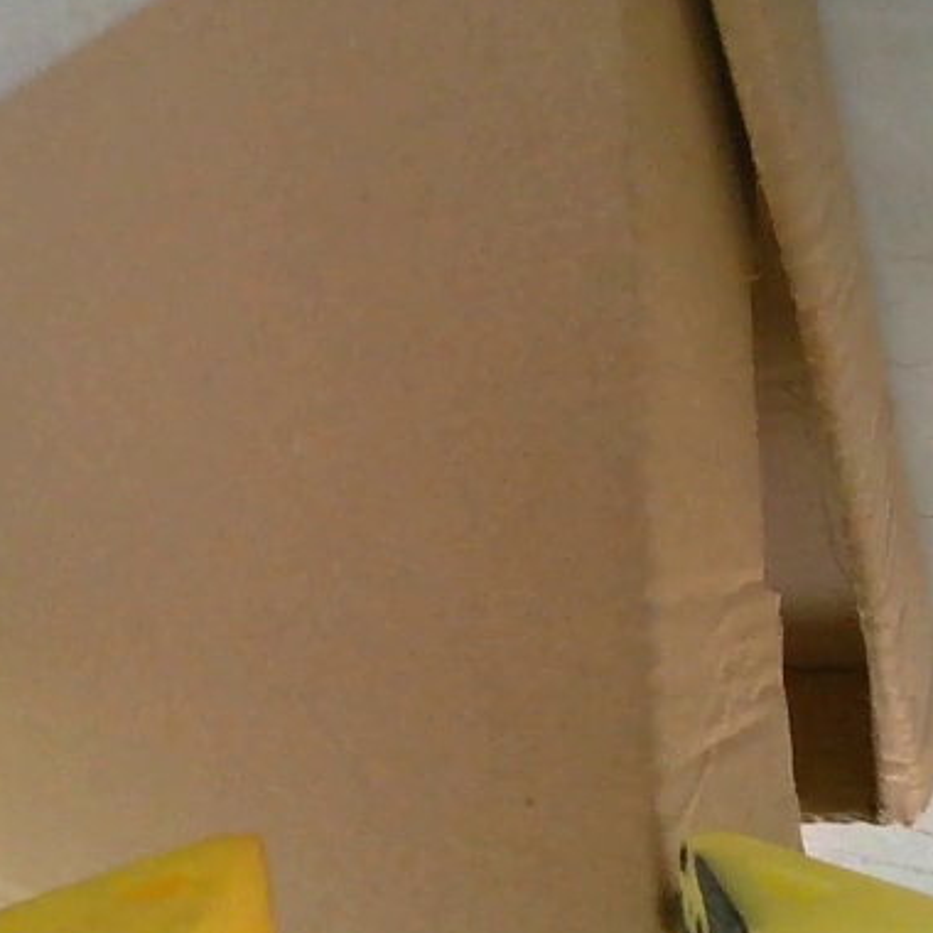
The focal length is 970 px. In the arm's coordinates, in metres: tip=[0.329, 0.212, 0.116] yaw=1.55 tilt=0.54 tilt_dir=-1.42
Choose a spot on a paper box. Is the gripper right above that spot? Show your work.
Paper box: at (303, 487)
Where the gripper would land: (532, 791)
Offset right in the picture ≈ -0.042 m
Offset up in the picture ≈ 0.017 m
Picture right, in the arm's axes = (cos(yaw), sin(yaw)) = (cos(1.55), sin(1.55)) = (0.021, 1.000)
Picture up, in the arm's axes = (-sin(yaw), cos(yaw)) = (-1.000, 0.021)
Move = offset right × picture right + offset up × picture up = -0.042 × (0.021, 1.000) + 0.017 × (-1.000, 0.021) = (-0.018, -0.042) m
Target = tip + move = (0.329, 0.212) + (-0.018, -0.042) = (0.311, 0.170) m
Distance to move = √((-0.018)² + (-0.042)²) = 0.046 m
Lined up (within 0.02 m)? 0.046 ≥ 0.02, so no
